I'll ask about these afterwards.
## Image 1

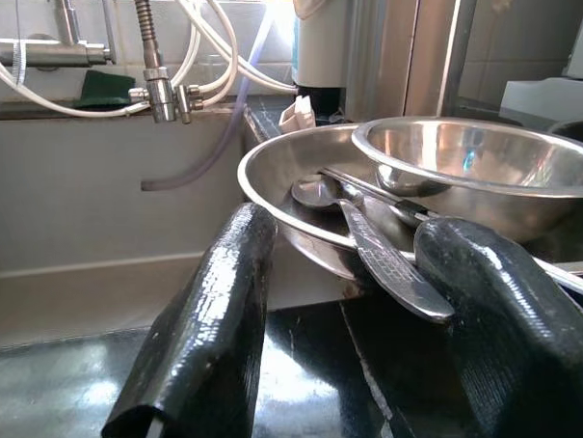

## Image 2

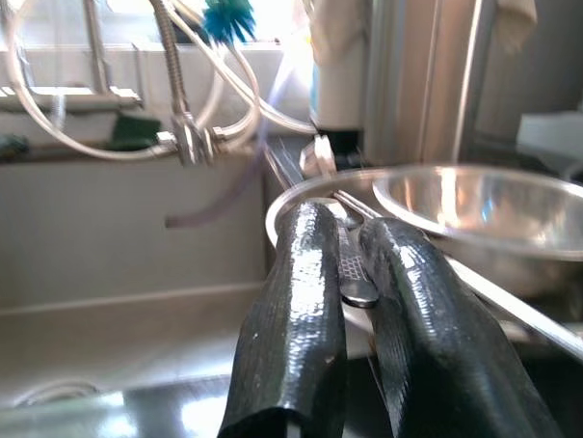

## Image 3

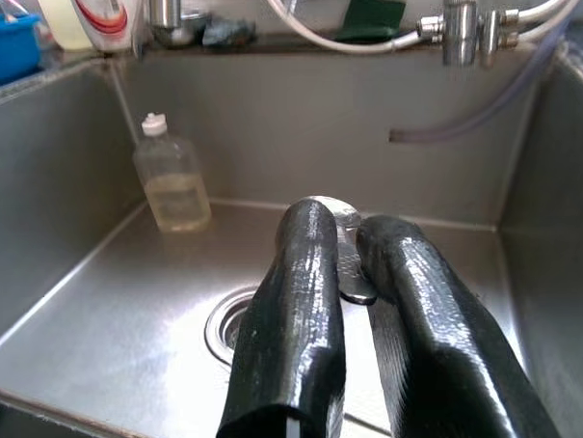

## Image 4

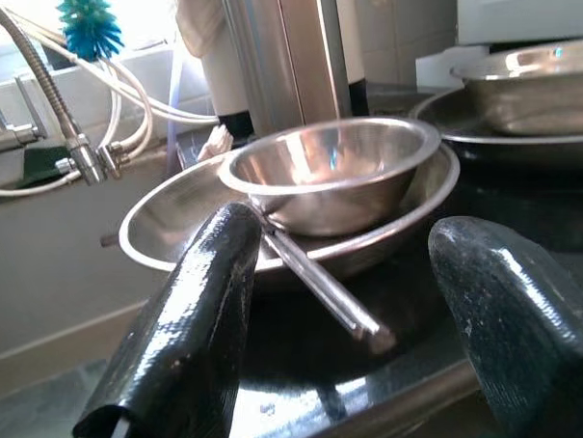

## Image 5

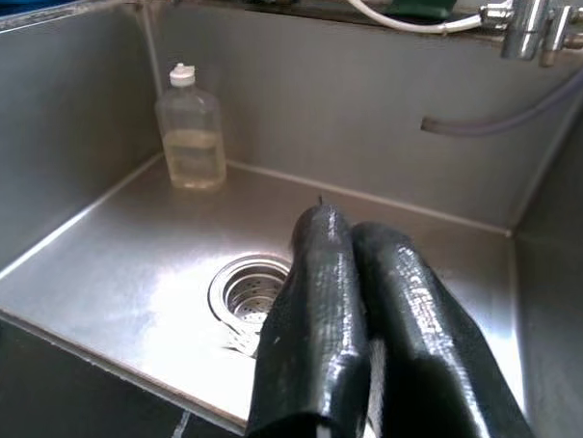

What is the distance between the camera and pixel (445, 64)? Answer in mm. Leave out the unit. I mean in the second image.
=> 354
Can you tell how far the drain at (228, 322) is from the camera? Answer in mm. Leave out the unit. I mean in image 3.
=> 429
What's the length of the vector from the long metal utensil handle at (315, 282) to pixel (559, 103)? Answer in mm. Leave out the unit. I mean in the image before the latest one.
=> 215
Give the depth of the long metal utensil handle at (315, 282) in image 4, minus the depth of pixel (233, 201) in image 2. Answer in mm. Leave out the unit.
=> -418
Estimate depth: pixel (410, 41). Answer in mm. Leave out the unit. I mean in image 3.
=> 391
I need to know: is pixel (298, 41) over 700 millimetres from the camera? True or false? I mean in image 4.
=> false
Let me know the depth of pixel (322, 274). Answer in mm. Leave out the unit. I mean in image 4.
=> 146
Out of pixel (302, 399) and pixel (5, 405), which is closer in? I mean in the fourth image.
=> pixel (302, 399)
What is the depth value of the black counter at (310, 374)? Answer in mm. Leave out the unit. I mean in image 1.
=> 114
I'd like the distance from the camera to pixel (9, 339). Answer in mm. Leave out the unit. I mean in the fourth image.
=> 580
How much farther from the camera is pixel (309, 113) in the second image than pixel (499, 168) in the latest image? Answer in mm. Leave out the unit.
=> 122
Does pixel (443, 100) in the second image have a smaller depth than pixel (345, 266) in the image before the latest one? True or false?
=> false
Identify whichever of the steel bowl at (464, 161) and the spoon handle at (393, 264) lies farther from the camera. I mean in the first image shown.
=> steel bowl
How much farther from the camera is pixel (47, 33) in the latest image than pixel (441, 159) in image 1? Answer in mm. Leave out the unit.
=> 161
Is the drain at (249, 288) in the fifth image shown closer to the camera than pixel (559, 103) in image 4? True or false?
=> false
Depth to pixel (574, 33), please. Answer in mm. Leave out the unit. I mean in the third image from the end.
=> 352
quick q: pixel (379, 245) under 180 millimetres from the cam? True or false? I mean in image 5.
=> true
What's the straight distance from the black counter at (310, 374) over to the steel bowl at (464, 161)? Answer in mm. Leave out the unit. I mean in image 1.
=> 168
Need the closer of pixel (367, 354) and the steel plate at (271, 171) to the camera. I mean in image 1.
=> pixel (367, 354)
